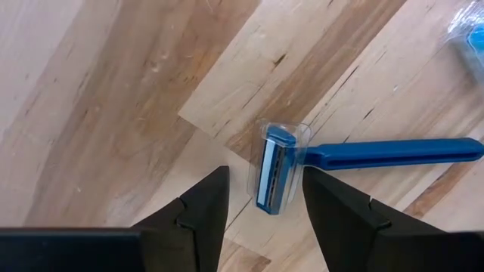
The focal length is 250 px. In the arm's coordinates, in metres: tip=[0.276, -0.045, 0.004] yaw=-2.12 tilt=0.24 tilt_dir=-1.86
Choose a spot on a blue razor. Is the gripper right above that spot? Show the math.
Blue razor: at (274, 170)
Going straight down, the gripper lands at: (266, 181)
Offset right in the picture ≈ 0.000 m
Offset up in the picture ≈ 0.010 m
Picture right, in the arm's axes = (cos(yaw), sin(yaw)) = (cos(-2.12), sin(-2.12)) = (-0.522, -0.853)
Picture up, in the arm's axes = (-sin(yaw), cos(yaw)) = (0.853, -0.522)
Move = offset right × picture right + offset up × picture up = 0.000 × (-0.522, -0.853) + 0.010 × (0.853, -0.522) = (0.009, -0.005) m
Goal = tip + move = (0.276, -0.045) + (0.009, -0.005) = (0.285, -0.050) m
Length of the move = √(0.009² + (-0.005)²) = 0.010 m
Lined up (within 0.02 m)? 0.010 < 0.02, so yes
